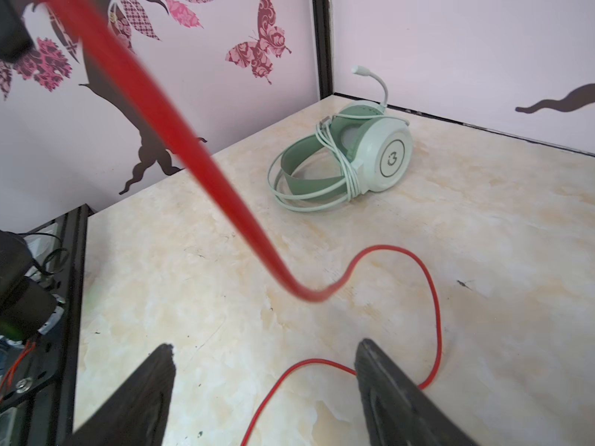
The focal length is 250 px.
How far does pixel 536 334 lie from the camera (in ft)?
0.841

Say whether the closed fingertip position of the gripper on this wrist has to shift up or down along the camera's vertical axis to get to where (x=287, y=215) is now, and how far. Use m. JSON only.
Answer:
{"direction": "up", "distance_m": 0.059}

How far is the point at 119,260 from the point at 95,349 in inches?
5.65

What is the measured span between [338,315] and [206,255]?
0.683 ft

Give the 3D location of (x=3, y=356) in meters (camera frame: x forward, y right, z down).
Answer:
(0.297, -0.400, 0.172)

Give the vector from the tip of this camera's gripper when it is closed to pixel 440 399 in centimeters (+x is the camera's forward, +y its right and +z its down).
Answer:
(13.4, 12.8, 8.9)

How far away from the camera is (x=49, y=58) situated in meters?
0.397

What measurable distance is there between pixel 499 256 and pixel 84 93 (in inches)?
28.82

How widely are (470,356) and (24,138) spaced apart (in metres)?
0.769

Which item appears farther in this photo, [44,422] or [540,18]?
[540,18]

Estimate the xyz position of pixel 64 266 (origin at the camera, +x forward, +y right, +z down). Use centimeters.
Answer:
(38.5, -40.4, 7.2)

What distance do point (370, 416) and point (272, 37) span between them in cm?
74.2

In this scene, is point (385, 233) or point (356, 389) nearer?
point (356, 389)

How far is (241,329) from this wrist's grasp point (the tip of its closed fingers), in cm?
21.0

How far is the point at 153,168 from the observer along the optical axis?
599mm

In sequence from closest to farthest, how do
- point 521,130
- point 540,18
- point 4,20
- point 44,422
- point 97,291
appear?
1. point 4,20
2. point 44,422
3. point 97,291
4. point 540,18
5. point 521,130

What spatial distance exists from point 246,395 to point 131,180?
56.5 cm

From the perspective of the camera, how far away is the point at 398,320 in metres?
0.276

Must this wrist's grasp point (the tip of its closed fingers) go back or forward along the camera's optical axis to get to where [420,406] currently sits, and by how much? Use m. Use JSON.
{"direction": "back", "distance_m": 0.026}

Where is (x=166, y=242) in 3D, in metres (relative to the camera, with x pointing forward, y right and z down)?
(0.405, -0.226, 0.031)

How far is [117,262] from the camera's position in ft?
1.275

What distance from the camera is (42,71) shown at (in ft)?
1.313

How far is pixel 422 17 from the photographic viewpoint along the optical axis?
0.510 m

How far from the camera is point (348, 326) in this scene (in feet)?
0.910

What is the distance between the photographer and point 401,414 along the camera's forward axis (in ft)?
0.237

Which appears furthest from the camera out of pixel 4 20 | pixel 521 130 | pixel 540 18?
pixel 521 130

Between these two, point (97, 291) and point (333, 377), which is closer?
point (333, 377)
